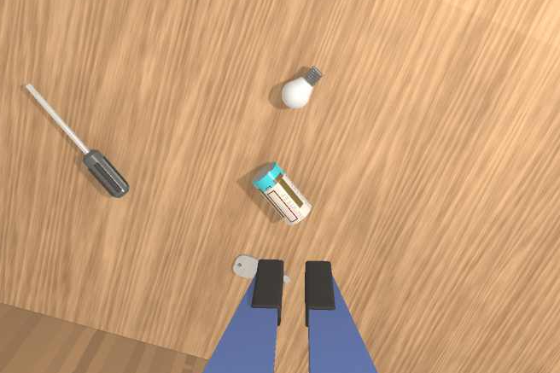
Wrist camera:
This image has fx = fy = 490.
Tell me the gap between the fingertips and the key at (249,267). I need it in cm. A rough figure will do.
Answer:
30 centimetres
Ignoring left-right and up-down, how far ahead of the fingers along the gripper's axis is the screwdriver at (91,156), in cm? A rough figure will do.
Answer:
23 centimetres
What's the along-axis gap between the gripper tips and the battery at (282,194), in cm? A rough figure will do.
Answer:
23 centimetres
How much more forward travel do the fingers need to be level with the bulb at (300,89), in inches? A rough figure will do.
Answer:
9 inches
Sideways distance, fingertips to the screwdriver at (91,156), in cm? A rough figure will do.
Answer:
left by 17 centimetres
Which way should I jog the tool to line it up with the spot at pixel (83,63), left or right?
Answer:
left
